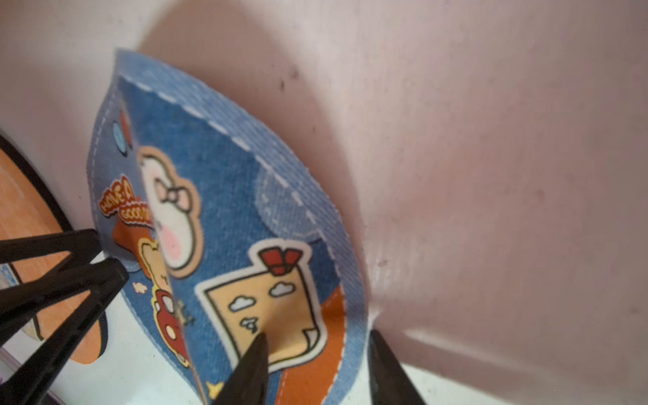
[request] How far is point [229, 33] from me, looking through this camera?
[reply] Estimated at 7.9 centimeters.
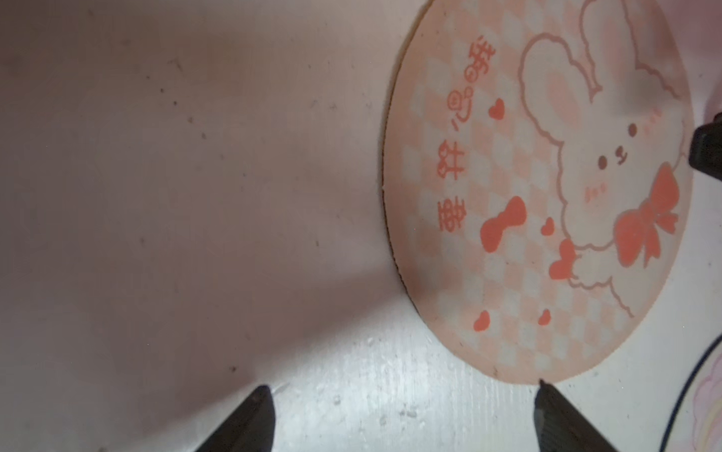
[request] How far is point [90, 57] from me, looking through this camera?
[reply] Estimated at 9.0 centimeters.
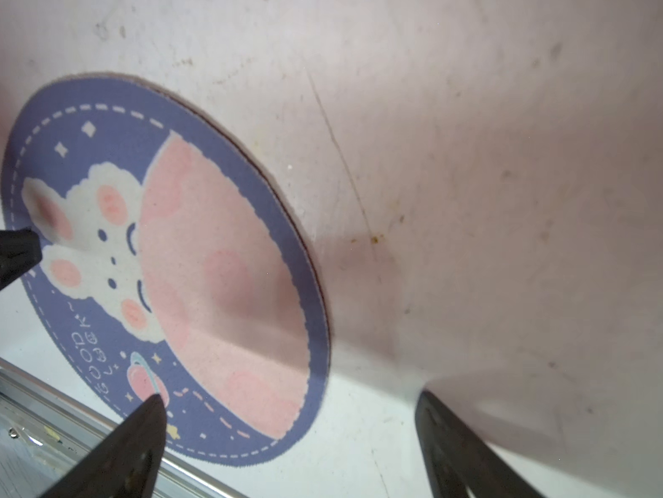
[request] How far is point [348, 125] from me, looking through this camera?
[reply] Estimated at 7.7 centimeters.
